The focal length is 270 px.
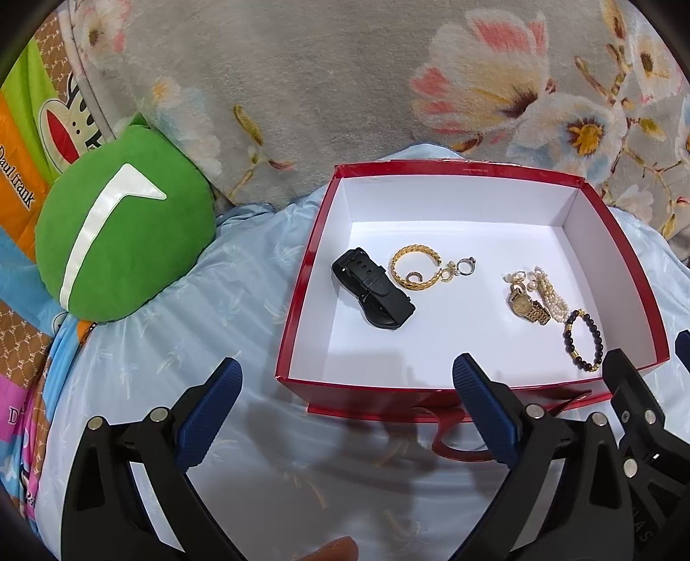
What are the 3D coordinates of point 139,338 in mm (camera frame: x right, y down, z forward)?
(-291, 83, 286)

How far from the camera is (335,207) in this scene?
0.914 ft

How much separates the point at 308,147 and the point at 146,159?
0.26 meters

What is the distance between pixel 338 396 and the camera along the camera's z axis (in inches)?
5.94

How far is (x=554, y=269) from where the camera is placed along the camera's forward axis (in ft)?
0.82

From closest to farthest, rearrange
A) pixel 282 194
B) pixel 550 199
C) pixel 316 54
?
pixel 316 54, pixel 550 199, pixel 282 194

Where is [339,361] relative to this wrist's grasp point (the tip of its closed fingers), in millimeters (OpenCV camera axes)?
(-5, 40, 108)

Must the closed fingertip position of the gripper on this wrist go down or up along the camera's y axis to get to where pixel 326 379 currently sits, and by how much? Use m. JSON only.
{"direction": "down", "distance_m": 0.055}

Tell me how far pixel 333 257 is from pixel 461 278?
0.458 ft

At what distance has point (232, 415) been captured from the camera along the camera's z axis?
0.696 feet

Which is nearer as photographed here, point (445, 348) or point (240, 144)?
point (445, 348)

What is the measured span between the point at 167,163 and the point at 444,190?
0.40m

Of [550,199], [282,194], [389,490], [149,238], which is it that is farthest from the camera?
[282,194]

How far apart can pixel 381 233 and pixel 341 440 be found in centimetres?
24.2

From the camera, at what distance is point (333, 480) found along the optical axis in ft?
0.55

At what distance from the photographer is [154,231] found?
312mm

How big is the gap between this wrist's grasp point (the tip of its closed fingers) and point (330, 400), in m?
0.06

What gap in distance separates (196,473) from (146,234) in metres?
0.32

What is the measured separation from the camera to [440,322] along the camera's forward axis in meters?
0.24

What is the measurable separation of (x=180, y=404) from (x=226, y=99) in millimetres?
351

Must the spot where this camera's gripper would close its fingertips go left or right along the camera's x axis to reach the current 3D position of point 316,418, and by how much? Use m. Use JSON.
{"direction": "left", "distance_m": 0.024}

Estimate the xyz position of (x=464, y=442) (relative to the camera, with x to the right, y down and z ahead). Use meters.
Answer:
(0.098, 0.133, 0.172)

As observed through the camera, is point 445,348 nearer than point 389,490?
No

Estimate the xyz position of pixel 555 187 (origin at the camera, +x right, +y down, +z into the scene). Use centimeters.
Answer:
(26.2, -11.5, 23.9)

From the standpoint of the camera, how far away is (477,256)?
0.921 feet

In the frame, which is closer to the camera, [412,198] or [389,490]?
[389,490]

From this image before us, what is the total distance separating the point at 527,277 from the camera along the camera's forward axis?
252 millimetres
